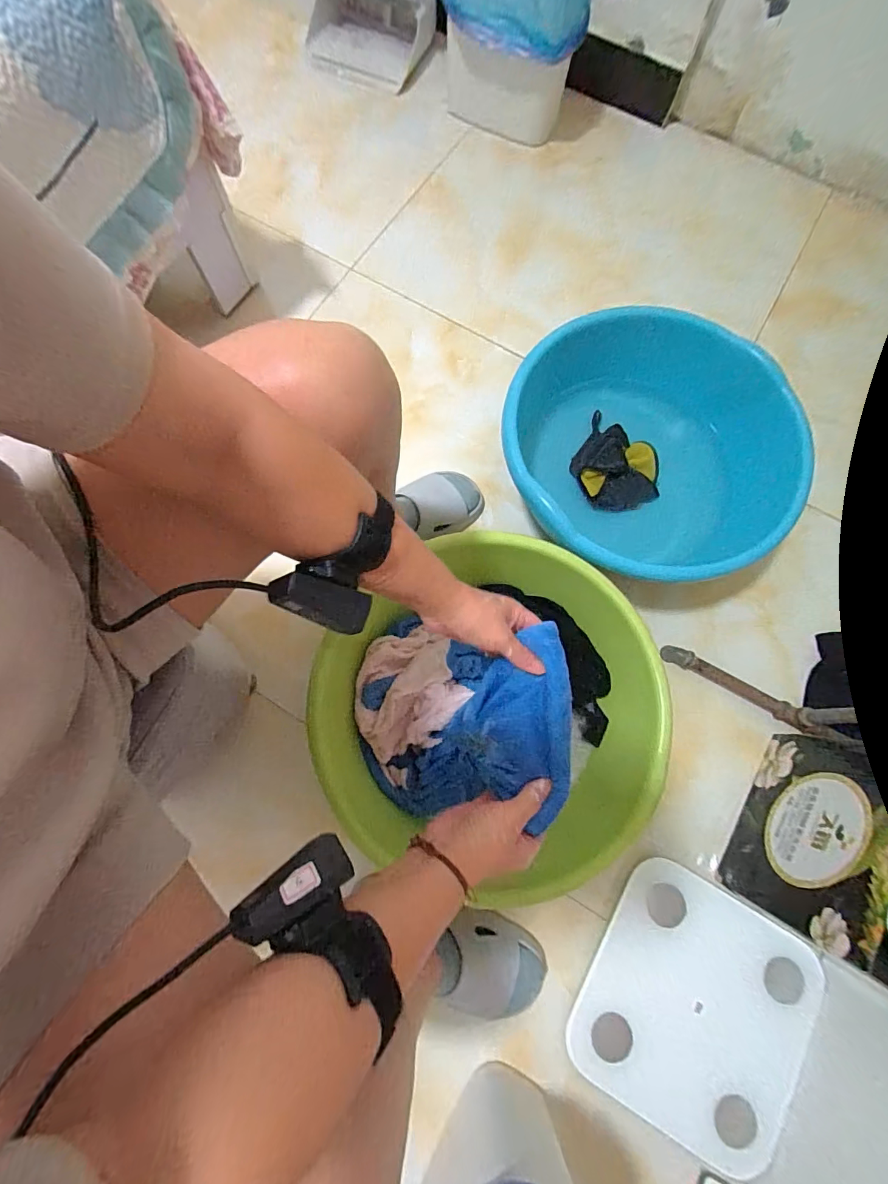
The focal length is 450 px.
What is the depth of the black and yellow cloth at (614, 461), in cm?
80.2
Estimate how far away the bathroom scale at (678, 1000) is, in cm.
61.3
